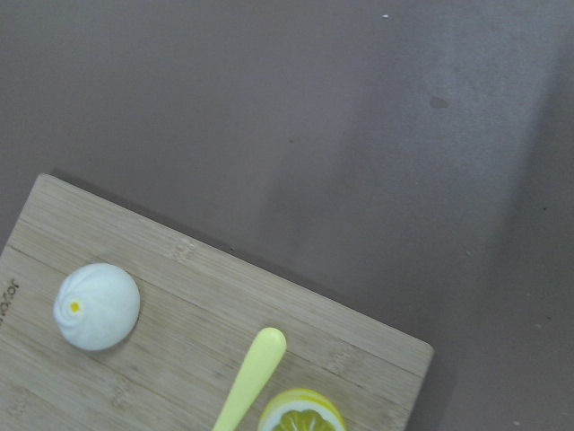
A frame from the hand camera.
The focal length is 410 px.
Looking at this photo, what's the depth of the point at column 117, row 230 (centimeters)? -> 31.9 centimetres
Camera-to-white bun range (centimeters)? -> 27.7 centimetres
